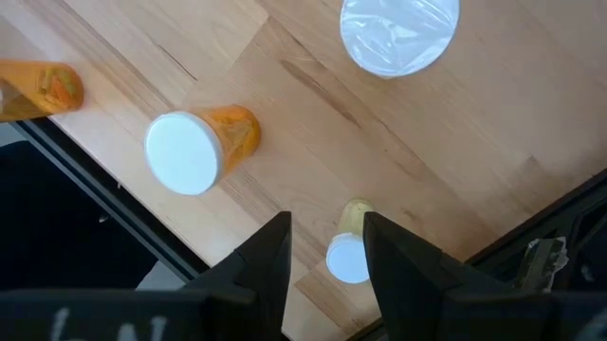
For the tool tip to get to the wider orange bottle at column 41, row 84, move it nineteen centimetres to the left, four centimetres up and twelve centimetres forward.
The three-part move needed to put the fingertips on the white cap at column 184, row 155 is seven centimetres to the left, one centimetre up and five centimetres forward.
